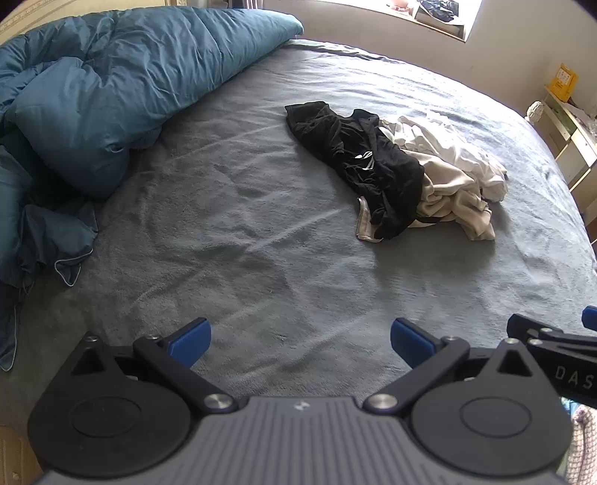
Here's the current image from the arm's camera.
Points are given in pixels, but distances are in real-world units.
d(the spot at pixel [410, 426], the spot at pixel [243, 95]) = 88.1cm
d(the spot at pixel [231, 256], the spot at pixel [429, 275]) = 37.3cm
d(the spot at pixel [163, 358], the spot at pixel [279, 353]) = 36.8cm
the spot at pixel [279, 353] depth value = 42.7cm
